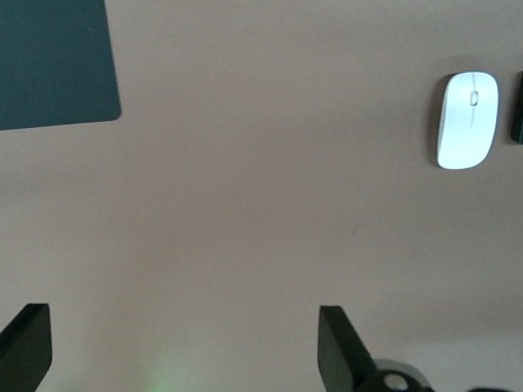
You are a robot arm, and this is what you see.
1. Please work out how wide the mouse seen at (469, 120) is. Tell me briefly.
Best guess: 6 cm.
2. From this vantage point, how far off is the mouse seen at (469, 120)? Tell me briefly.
Its depth is about 50 cm.
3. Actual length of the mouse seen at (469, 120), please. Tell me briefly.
It comes to about 11 cm.
